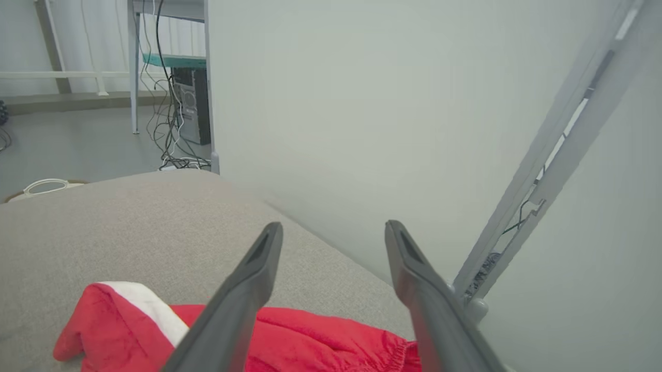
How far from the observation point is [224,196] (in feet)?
1.76

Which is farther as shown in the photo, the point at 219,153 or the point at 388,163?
the point at 219,153

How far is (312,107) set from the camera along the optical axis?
71.7 cm

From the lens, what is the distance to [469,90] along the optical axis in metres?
0.49

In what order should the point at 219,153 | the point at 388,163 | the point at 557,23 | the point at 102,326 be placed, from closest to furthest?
the point at 102,326, the point at 557,23, the point at 388,163, the point at 219,153

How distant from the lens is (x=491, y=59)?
46.4 centimetres

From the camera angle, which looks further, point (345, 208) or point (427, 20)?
point (345, 208)

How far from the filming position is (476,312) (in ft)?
1.84

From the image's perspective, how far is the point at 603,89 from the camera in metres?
0.40

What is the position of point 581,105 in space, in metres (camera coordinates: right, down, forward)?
(0.427, -0.173, 0.420)

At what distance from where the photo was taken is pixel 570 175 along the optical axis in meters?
0.43

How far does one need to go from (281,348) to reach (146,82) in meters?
2.04

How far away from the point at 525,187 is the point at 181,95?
147.8 cm

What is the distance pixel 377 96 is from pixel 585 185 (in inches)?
17.01

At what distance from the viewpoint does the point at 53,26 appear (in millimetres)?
1276

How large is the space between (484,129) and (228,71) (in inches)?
33.41

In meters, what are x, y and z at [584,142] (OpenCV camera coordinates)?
(0.429, -0.107, 0.419)
